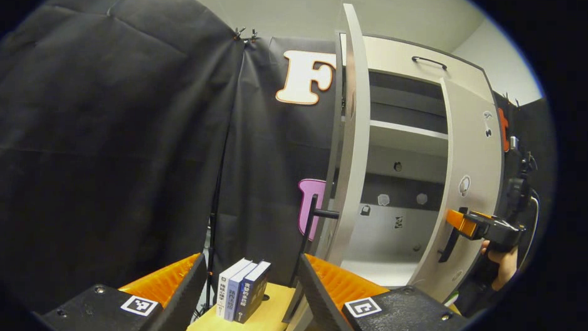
proximity winner the point at column 237, row 226 vs the shelves near column 406, row 131 ... the shelves near column 406, row 131
distance camera to the point at column 86, row 215 ... 22 centimeters
camera-to-point at column 276, row 239 distance ... 74 centimeters
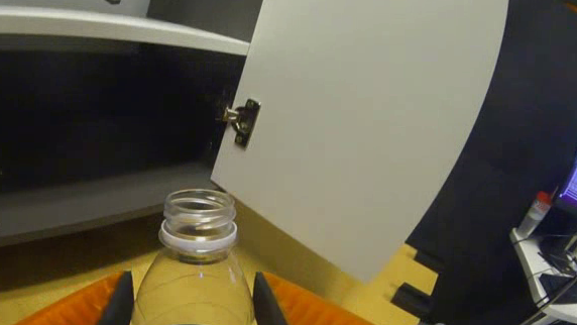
proximity winner the point at column 271, row 217 vs the point at column 416, row 302 ... the point at column 271, row 217
distance camera to the point at column 271, row 101 ... 33 centimeters
camera-to-point at column 222, row 324 distance ... 12 centimeters
